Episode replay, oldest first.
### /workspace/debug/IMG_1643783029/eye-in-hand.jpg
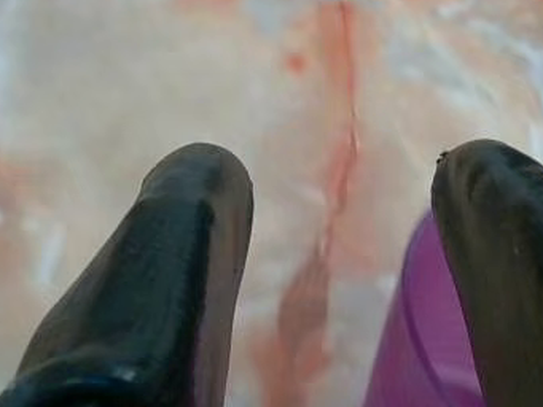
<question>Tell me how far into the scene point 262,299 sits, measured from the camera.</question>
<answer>Looks like 209 mm.</answer>
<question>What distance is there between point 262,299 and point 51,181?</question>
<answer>approx 86 mm</answer>
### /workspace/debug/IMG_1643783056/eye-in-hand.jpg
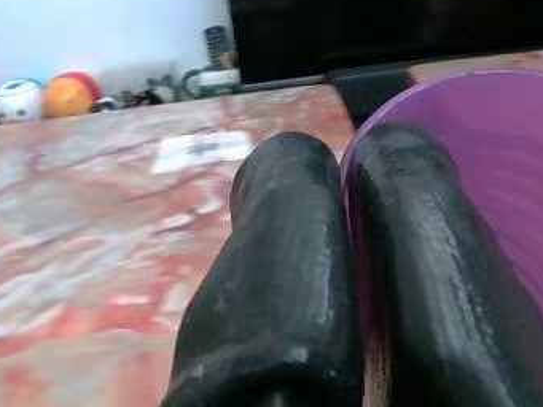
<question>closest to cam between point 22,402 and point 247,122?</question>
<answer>Point 22,402, I think.</answer>
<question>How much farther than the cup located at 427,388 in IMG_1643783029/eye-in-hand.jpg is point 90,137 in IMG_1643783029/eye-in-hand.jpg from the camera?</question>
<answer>My estimate is 144 mm.</answer>
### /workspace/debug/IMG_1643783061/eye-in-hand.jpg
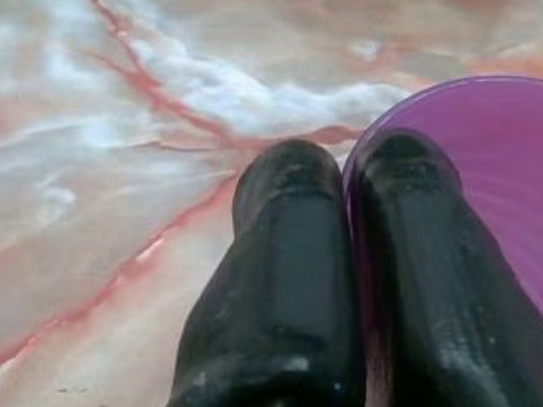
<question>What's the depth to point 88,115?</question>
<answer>Close to 298 mm.</answer>
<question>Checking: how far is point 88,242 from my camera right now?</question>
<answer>The depth is 240 mm.</answer>
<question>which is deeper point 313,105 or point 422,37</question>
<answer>It's point 422,37.</answer>
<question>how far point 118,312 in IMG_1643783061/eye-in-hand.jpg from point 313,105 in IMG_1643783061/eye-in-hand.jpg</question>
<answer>I get 148 mm.</answer>
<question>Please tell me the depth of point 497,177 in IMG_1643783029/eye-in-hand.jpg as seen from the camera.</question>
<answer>80 mm or so.</answer>
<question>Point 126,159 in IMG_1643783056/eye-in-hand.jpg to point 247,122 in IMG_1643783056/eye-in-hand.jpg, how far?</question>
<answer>Around 147 mm.</answer>
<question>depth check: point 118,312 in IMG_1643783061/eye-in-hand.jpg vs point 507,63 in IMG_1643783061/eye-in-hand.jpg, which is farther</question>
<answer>point 507,63 in IMG_1643783061/eye-in-hand.jpg</answer>
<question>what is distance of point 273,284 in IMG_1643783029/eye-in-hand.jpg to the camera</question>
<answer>I'd estimate 214 mm.</answer>
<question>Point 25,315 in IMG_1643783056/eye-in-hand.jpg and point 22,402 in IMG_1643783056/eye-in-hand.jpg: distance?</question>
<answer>Somewhere around 90 mm.</answer>
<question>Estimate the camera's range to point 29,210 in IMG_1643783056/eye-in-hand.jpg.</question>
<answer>591 mm.</answer>
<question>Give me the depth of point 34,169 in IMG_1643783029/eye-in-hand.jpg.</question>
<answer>Around 234 mm.</answer>
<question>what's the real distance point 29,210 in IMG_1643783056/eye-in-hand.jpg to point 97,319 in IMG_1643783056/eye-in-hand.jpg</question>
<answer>Around 220 mm.</answer>
